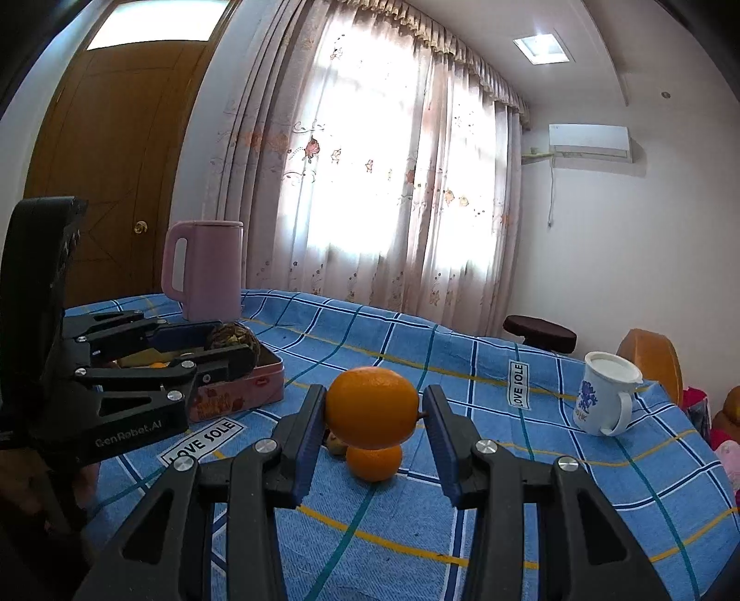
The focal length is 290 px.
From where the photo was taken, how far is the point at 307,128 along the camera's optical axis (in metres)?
1.081

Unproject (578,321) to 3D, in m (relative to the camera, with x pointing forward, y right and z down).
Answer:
(1.936, 1.729, 0.028)

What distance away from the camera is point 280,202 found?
112.6cm

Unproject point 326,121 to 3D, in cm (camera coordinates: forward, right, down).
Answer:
(110.6, -22.5, -93.8)

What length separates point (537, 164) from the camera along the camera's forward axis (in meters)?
2.080

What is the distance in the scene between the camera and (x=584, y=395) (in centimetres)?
30.1

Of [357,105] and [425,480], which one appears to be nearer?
[425,480]

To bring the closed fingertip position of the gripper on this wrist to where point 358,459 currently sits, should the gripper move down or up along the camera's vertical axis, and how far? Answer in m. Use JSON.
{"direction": "down", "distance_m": 0.077}

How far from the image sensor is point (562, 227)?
199.9cm

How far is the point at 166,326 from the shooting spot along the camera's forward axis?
0.488 feet

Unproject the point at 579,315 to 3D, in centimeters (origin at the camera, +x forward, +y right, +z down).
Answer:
(192.8, 173.3, -2.7)

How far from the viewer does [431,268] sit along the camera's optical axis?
1765 millimetres

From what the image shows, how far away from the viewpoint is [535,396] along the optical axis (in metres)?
0.377

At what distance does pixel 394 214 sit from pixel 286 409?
4.521 ft

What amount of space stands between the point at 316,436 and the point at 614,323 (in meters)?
2.518

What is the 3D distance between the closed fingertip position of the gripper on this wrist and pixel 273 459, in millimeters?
66

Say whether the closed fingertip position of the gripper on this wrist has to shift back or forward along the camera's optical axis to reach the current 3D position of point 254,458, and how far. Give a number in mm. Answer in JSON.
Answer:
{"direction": "back", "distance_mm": 61}

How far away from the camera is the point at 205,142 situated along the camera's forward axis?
0.850 metres

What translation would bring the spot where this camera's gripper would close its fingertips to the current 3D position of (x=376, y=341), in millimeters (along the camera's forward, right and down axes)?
(367, 4, 5)

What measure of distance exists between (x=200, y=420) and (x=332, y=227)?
122.0cm

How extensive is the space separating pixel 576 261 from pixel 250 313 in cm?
245.3

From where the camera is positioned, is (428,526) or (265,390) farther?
(265,390)

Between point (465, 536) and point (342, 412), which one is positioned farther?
point (465, 536)

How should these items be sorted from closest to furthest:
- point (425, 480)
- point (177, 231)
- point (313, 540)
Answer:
point (313, 540) → point (425, 480) → point (177, 231)

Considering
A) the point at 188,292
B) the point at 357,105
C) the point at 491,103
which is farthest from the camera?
the point at 491,103

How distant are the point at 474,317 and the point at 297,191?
1.629 m

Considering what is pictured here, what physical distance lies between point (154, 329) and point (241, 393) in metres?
0.145
